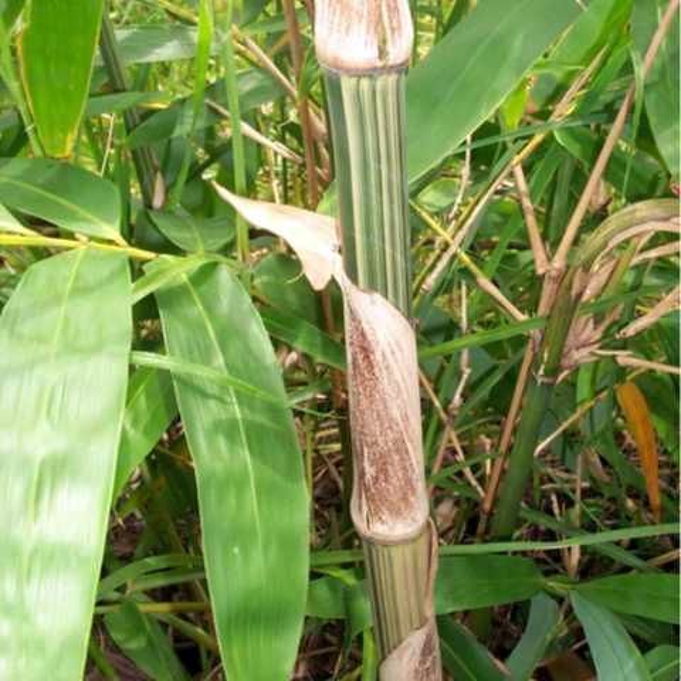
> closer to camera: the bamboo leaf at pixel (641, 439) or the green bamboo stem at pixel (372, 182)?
The green bamboo stem.
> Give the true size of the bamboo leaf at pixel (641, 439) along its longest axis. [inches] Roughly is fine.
About 3 in.
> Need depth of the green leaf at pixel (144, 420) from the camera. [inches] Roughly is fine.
About 31 in.
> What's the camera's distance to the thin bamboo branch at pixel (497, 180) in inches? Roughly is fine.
About 32 in.
